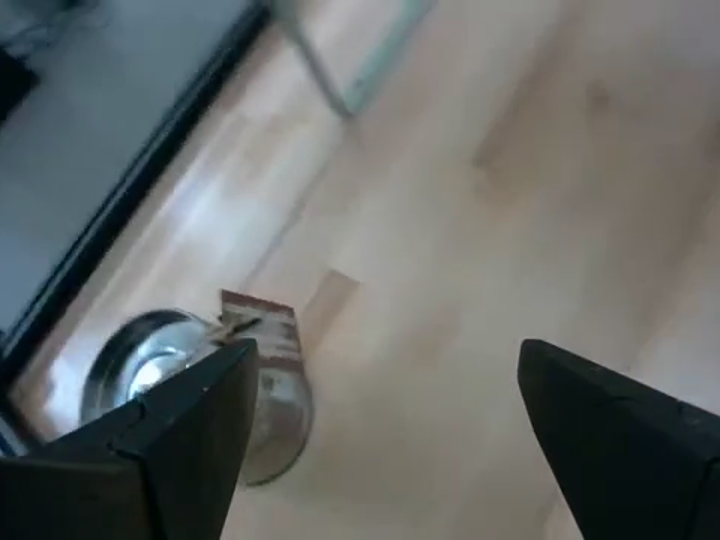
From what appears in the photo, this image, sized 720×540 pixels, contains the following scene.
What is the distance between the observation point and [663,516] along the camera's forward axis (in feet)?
0.216

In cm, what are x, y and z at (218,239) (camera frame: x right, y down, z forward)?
(-10.0, -2.2, 34.0)

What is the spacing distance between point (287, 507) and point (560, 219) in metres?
0.219

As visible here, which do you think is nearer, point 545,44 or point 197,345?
point 197,345

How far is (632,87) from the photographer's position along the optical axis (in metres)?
0.308

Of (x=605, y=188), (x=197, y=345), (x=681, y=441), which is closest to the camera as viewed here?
(x=681, y=441)

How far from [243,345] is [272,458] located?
0.175 metres

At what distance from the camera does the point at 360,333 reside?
28.2 centimetres

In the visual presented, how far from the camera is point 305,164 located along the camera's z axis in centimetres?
34.8

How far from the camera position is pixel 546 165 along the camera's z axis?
0.981 feet

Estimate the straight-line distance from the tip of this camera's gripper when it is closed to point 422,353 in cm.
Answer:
16.3

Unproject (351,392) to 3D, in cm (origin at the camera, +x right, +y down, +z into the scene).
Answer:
(-0.5, 6.8, 26.9)

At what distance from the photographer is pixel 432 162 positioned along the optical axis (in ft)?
1.050

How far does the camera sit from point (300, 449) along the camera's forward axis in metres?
0.262

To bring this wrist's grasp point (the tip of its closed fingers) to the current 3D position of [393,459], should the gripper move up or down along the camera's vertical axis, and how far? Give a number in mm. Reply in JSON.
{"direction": "down", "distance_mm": 77}

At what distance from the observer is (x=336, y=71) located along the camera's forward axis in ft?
1.258

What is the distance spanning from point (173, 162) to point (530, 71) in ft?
0.901

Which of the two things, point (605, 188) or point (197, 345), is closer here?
point (197, 345)

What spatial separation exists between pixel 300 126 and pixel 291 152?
0.024 m

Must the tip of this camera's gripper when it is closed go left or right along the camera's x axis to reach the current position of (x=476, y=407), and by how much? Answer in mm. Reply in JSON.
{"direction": "right", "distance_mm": 52}

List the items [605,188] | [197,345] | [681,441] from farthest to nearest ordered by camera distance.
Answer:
[605,188] → [197,345] → [681,441]

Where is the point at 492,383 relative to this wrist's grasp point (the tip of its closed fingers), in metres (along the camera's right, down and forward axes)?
(0.061, 0.038, 0.142)

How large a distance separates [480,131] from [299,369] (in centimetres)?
19.2

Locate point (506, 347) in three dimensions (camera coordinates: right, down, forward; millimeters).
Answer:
(77, 41, 258)

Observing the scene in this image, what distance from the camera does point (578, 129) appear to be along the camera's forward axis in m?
0.304

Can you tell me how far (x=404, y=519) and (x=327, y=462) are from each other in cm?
4.8

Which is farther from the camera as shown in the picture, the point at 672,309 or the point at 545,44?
the point at 545,44
